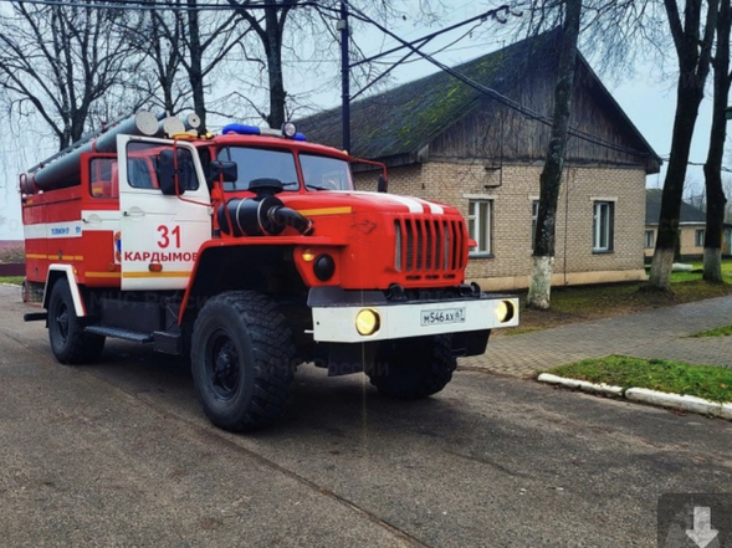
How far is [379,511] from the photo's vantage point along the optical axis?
12.0ft

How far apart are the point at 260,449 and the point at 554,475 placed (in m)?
2.03

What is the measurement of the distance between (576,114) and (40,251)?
15129 millimetres

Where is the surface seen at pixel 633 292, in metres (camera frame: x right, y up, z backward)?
(6.21, -0.44, -15.65)

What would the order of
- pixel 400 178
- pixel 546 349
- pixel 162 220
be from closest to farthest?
pixel 162 220 < pixel 546 349 < pixel 400 178

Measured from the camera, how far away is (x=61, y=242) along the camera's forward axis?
783cm

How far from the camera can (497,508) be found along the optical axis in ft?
12.2

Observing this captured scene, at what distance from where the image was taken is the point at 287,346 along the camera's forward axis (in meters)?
4.96

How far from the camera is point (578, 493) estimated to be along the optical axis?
3.97 meters

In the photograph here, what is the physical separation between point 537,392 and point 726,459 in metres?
2.35

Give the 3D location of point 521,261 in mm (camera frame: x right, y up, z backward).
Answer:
(4115, 322, -17805)

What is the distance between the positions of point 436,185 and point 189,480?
12990mm

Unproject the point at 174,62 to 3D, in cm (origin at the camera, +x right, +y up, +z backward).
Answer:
(-499, 549, -1754)

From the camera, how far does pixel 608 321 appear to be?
11.8m

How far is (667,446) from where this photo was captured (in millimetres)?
5031

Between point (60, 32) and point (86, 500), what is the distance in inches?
522

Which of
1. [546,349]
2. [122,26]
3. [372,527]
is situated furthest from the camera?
[122,26]

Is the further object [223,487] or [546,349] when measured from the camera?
[546,349]

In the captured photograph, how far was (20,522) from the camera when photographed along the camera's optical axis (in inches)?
136

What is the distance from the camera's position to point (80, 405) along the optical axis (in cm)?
600

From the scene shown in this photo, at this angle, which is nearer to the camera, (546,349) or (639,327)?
(546,349)

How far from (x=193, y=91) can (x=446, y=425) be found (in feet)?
45.2
